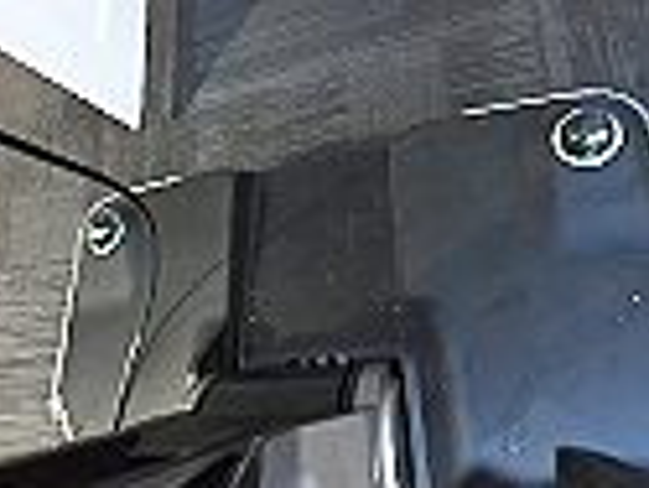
the spot at pixel (350, 33) z-depth (centimetres) = 76.0
the spot at pixel (381, 132) depth (centimetres) = 71.2
relative depth the spot at pixel (241, 127) wrt the spot at pixel (573, 194) (centimetres) = 42.1
camera range to the spot at pixel (615, 137) (centimetres) = 39.0
